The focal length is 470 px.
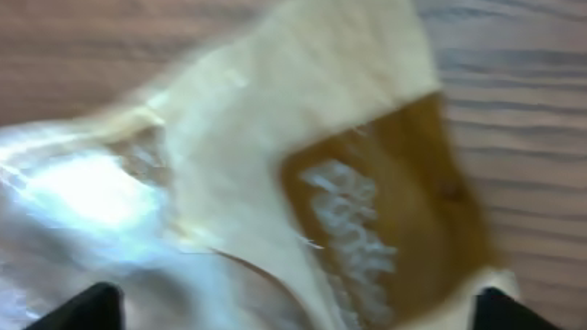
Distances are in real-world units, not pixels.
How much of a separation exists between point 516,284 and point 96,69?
17.2 cm

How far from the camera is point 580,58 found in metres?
0.150

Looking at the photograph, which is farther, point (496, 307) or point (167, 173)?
point (167, 173)

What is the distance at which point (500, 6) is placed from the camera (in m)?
0.150

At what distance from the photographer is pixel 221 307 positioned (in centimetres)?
18.9

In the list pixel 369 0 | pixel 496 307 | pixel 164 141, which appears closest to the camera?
pixel 496 307

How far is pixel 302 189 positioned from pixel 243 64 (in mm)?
50

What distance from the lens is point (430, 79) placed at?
0.158m

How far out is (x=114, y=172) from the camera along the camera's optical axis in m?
0.181

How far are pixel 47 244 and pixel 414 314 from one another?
0.483ft

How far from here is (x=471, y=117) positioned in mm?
159

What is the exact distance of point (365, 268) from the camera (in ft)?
0.583

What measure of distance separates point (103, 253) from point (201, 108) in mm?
72

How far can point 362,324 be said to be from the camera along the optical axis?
0.184 m

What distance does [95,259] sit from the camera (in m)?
0.192

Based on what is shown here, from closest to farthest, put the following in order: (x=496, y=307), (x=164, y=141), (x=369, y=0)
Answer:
(x=496, y=307)
(x=369, y=0)
(x=164, y=141)

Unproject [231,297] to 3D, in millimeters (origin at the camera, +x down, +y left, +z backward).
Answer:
(51, 24, -188)

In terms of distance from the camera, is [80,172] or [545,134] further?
[80,172]

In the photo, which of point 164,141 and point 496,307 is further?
point 164,141

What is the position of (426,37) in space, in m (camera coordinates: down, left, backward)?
(-0.043, -0.045, -0.155)

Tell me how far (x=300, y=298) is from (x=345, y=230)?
33 mm

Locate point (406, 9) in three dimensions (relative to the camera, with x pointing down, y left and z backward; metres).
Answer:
(-0.052, -0.038, -0.154)

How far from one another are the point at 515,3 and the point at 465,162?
0.055m
